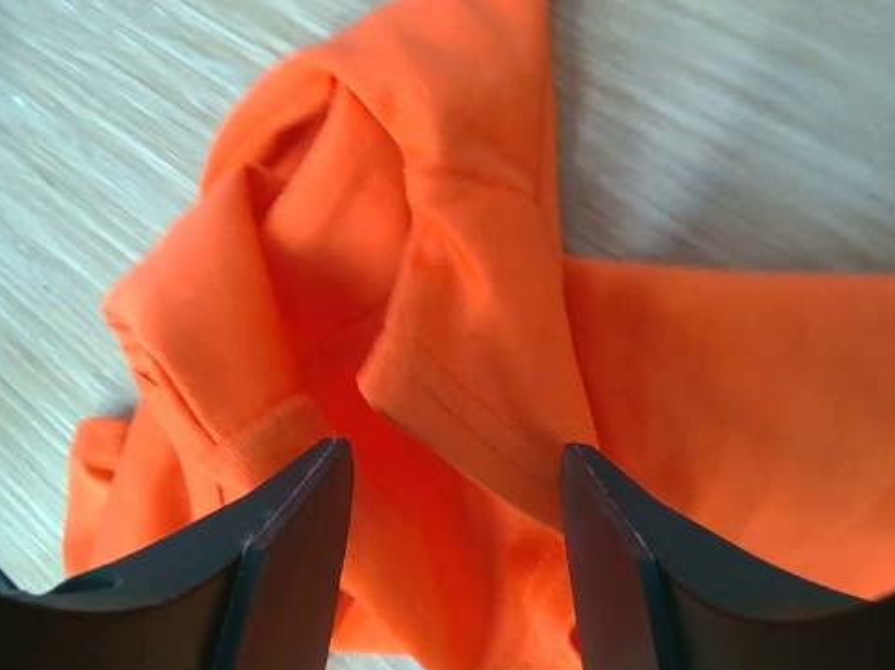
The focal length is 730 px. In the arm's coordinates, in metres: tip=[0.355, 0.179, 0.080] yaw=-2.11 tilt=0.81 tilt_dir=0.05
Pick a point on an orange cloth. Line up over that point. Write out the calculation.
Orange cloth: at (479, 335)
Going straight down, the gripper lands at: (451, 458)
Error right in the picture ≈ 0.002 m
Error up in the picture ≈ 0.024 m
Picture right, in the arm's axes = (cos(yaw), sin(yaw)) = (cos(-2.11), sin(-2.11)) = (-0.513, -0.858)
Picture up, in the arm's axes = (-sin(yaw), cos(yaw)) = (0.858, -0.513)
Move = error right * picture right + error up * picture up = 0.002 * (-0.513, -0.858) + 0.024 * (0.858, -0.513) = (0.020, -0.014) m
New position = tip + move = (0.355, 0.179) + (0.020, -0.014) = (0.375, 0.165) m
Length of the move = sqrt(0.020^2 + (-0.014)^2) = 0.024 m
Lined up before moving (within 0.02 m)? 0.024 >= 0.02, so no
